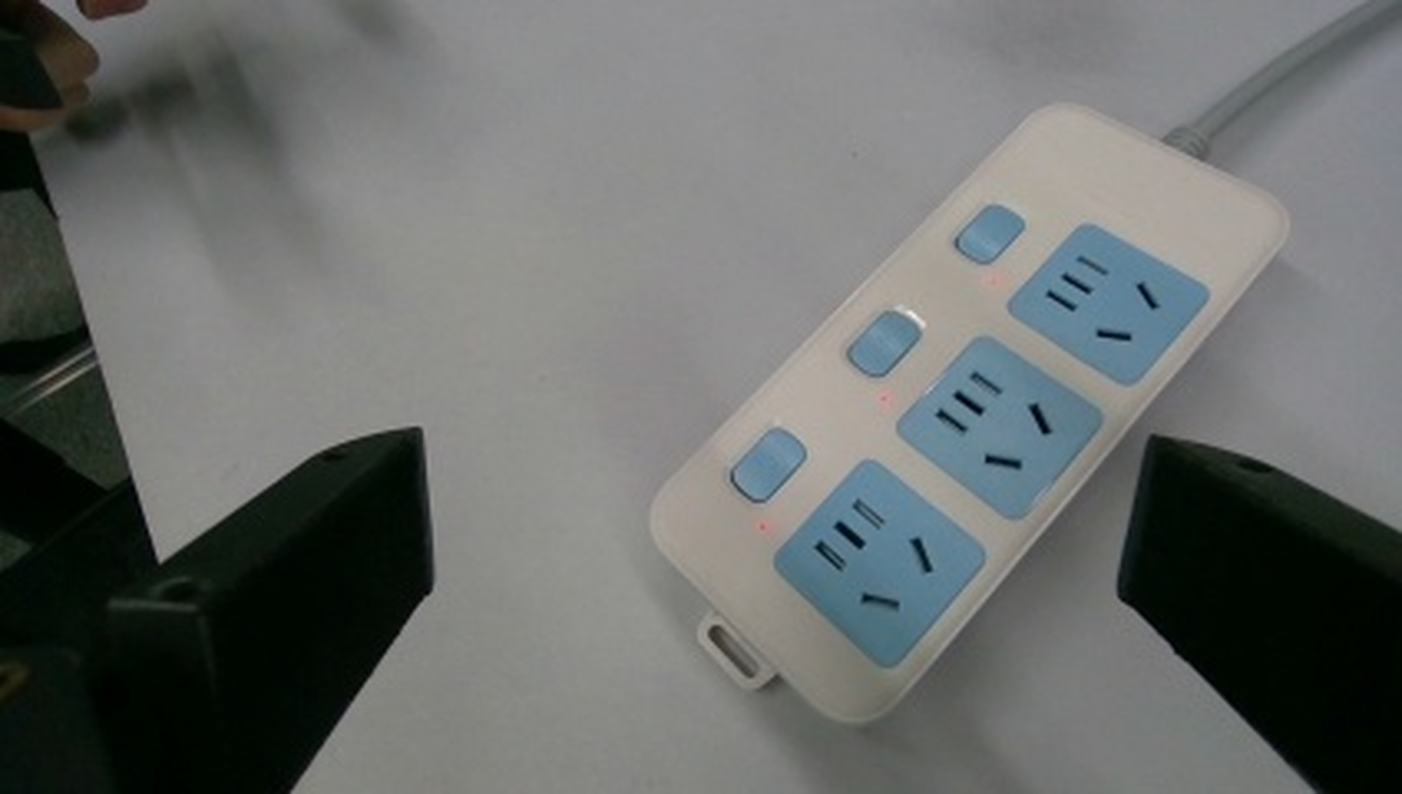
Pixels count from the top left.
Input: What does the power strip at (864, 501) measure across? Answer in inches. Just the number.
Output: 2.7
